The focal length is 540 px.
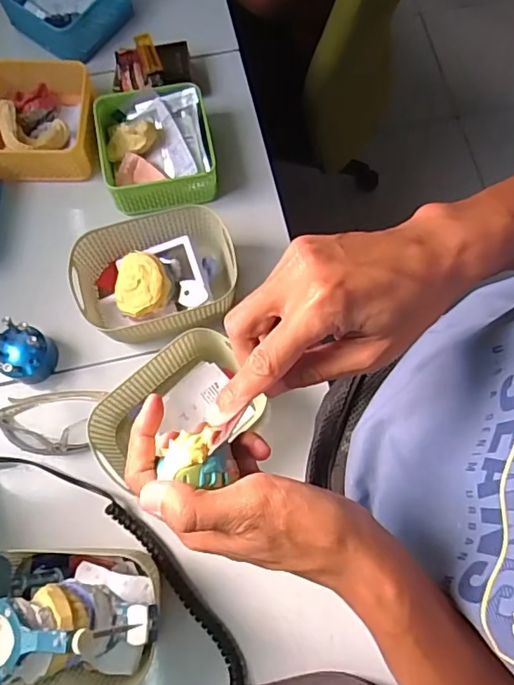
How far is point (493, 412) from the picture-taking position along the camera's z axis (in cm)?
32.4

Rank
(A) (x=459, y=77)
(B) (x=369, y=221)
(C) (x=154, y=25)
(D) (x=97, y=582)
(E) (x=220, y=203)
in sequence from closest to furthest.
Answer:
(D) (x=97, y=582) < (E) (x=220, y=203) < (C) (x=154, y=25) < (B) (x=369, y=221) < (A) (x=459, y=77)

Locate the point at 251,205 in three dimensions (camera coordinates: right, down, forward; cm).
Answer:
(-0.7, -17.2, 67.1)

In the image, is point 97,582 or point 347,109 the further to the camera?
point 347,109

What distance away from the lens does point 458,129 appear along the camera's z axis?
152.5 centimetres

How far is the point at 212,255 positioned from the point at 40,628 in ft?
1.389

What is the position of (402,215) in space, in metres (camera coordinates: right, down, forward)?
(0.449, -0.394, 1.660)

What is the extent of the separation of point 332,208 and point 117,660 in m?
1.286

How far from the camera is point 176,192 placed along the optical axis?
2.112 ft

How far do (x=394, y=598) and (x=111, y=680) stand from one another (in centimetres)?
34.6

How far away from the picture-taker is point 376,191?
1.555m

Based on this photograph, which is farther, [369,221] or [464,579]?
[369,221]

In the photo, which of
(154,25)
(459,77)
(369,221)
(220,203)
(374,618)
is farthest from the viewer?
(459,77)

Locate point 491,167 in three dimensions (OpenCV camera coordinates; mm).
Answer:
(740, -552, 1690)

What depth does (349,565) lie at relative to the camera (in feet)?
0.835

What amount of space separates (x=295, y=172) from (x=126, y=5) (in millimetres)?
745

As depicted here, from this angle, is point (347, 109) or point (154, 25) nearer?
point (154, 25)

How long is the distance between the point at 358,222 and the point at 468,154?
0.386 meters

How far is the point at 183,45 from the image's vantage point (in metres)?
0.704

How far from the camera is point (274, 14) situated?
32.45 inches

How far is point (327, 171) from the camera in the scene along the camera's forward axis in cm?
142.6

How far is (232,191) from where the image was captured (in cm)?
67.2
